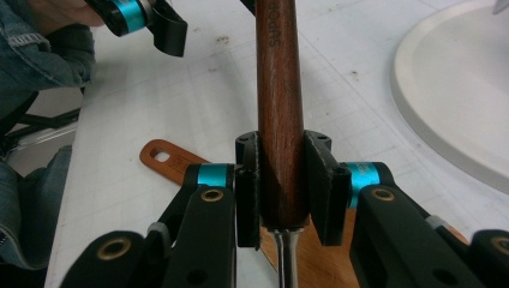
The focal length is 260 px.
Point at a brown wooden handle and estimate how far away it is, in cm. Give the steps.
Pixel: (285, 213)
Edge pixels: (258, 114), (301, 113)
Apparent span = √((301 - 258)² + (114 - 113)²) = 43 px
True span ≈ 1.5 cm
Distance = focal length · true span / apparent span = 260 · 1.5 / 43 = 9.1 cm
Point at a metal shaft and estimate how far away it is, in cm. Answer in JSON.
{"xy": [285, 235], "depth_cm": 8.4}
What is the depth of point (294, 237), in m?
0.085
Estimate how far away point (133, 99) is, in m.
0.268
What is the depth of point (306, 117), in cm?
20.3
